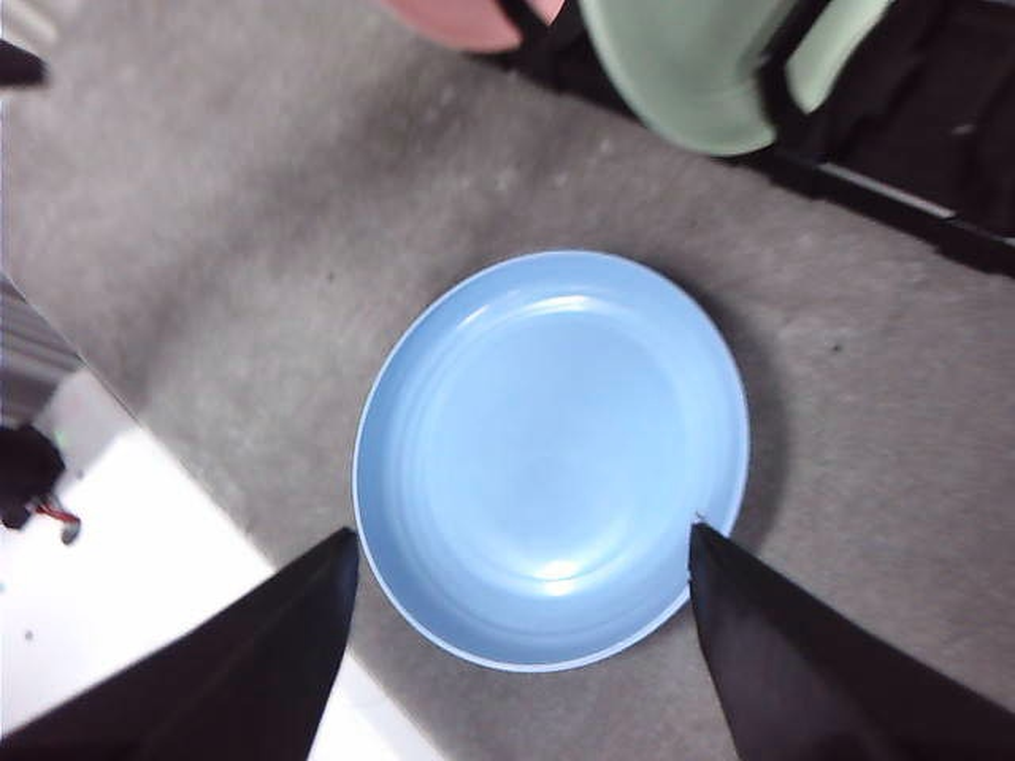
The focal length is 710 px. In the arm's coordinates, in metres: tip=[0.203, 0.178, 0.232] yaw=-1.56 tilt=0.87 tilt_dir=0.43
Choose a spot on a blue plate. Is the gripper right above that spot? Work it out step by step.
Blue plate: at (554, 452)
Spot straight below the gripper: (739, 633)
Gap right in the picture ≈ -0.077 m
Gap up in the picture ≈ 0.085 m
Picture right, in the arm's axes = (cos(yaw), sin(yaw)) = (cos(-1.56), sin(-1.56)) = (0.011, -1.000)
Picture up, in the arm's axes = (-sin(yaw), cos(yaw)) = (1.000, 0.011)
Move = gap right * picture right + gap up * picture up = -0.077 * (0.011, -1.000) + 0.085 * (1.000, 0.011) = (0.084, 0.078) m
New position = tip + move = (0.203, 0.178) + (0.084, 0.078) = (0.287, 0.256) m
Distance to move = sqrt(0.084^2 + 0.078^2) = 0.115 m
Lined up (within 0.02 m)? 0.115 >= 0.02, so no
